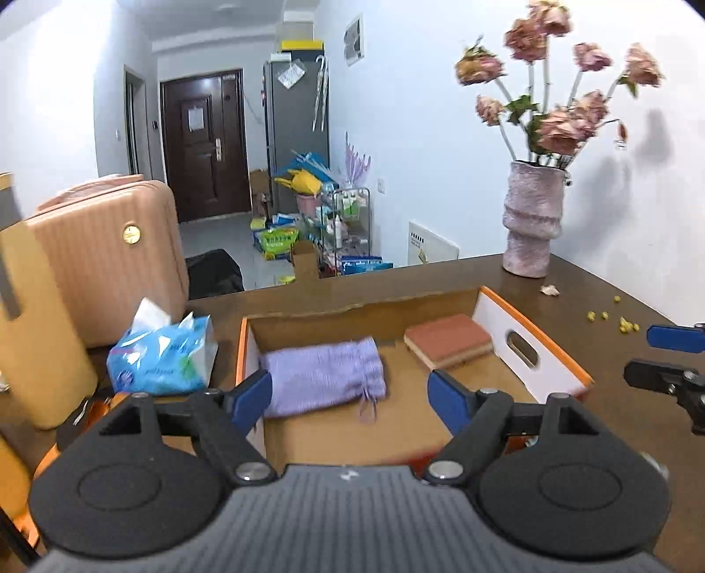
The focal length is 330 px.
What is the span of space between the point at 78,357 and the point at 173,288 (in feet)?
0.583

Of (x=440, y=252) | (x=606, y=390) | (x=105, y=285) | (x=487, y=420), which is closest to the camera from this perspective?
(x=487, y=420)

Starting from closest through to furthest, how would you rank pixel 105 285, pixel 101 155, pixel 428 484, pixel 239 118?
pixel 428 484 → pixel 105 285 → pixel 101 155 → pixel 239 118

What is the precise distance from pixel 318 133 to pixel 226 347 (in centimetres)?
275.2

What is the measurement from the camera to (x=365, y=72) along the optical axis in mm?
1753

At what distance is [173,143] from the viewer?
3670mm

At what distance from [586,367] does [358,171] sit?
2075mm

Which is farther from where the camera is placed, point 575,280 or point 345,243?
point 345,243

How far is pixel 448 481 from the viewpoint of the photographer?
0.057 meters

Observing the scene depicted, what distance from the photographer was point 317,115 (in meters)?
2.647

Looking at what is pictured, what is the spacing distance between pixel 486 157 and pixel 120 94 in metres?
3.202

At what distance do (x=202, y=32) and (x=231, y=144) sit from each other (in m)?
1.723

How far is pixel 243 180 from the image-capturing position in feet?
13.888

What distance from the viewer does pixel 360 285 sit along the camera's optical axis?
0.612 meters

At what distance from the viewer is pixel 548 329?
460mm

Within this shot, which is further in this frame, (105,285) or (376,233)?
(376,233)

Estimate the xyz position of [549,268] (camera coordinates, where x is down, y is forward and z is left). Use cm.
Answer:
(-6.2, 68.1, -47.1)

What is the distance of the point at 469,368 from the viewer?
0.389 meters

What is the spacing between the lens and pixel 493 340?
411 mm

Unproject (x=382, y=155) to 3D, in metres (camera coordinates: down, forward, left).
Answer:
(-0.803, 1.792, -0.182)

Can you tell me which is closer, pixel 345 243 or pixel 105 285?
pixel 105 285

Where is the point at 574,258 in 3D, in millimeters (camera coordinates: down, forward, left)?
(-92, 713, -583)

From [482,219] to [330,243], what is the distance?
1299 millimetres
